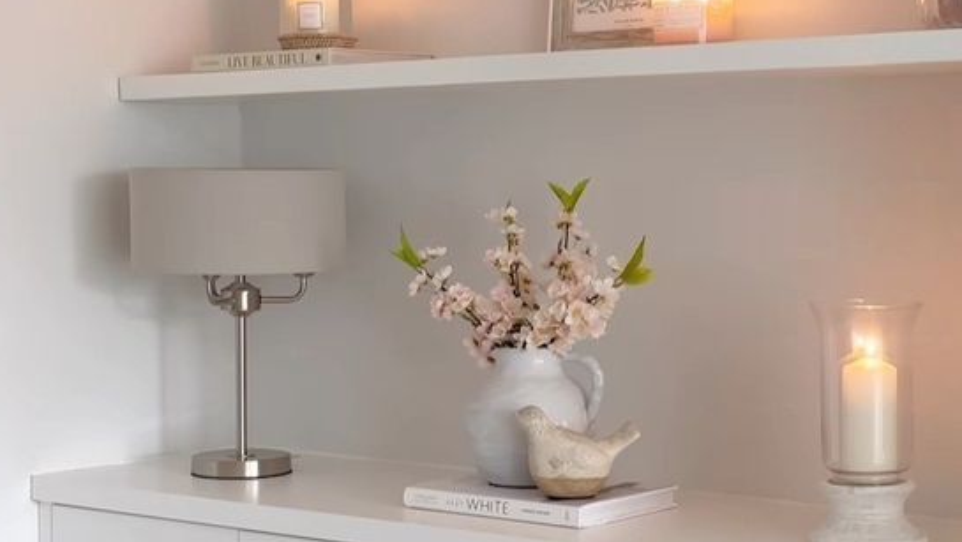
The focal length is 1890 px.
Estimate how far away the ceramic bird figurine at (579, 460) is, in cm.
245.9
